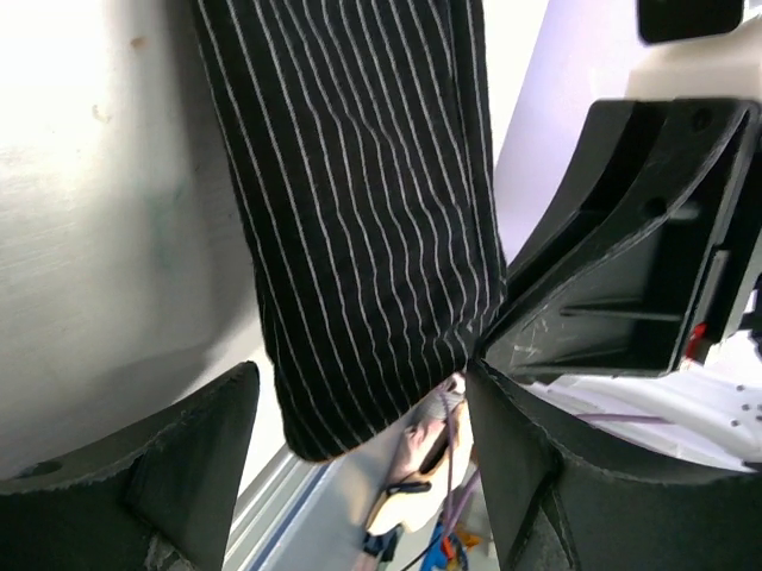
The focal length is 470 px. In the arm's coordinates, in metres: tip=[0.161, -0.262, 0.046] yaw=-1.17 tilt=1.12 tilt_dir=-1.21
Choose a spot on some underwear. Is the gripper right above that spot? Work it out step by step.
Underwear: pixel (356, 214)
Going straight down, the gripper lands at: (248, 315)
Offset right in the picture: about 0.009 m
Offset up in the picture: about 0.055 m
Picture right, in the arm's axes = (cos(yaw), sin(yaw)) = (cos(-1.17), sin(-1.17)) = (0.390, -0.921)
Picture up, in the arm's axes = (-sin(yaw), cos(yaw)) = (0.921, 0.390)
Move = offset right * picture right + offset up * picture up = 0.009 * (0.390, -0.921) + 0.055 * (0.921, 0.390) = (0.054, 0.013) m
Target = tip + move = (0.161, -0.262) + (0.054, 0.013) = (0.215, -0.249) m
Length of the move = sqrt(0.054^2 + 0.013^2) = 0.056 m
Lined up (within 0.02 m)? 0.056 >= 0.02, so no
